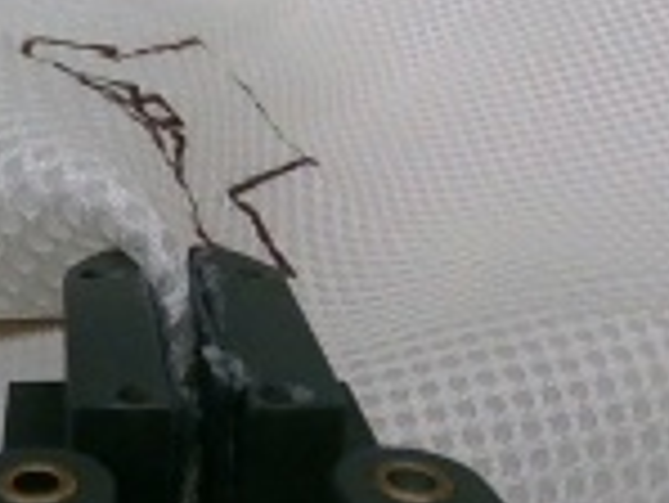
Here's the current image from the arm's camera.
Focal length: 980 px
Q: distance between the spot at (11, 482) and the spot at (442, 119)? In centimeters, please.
~17.6 centimeters
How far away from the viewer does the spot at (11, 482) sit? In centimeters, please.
It's 6.9 centimeters away.
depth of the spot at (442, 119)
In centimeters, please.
Looks like 23.2 centimeters.
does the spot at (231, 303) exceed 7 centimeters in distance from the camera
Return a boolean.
True
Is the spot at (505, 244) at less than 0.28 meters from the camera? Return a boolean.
True
